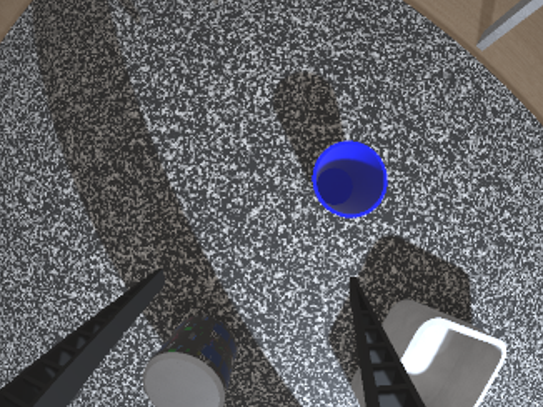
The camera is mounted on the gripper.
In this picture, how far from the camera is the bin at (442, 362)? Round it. I'd say 33 cm.
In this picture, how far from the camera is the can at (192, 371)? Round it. I'd say 23 cm.
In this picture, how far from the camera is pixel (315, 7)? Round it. I'd say 35 cm.
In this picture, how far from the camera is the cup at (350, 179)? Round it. I'd say 34 cm.
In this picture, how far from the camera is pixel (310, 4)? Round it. I'd say 35 cm.
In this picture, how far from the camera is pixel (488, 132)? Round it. I'd say 34 cm.
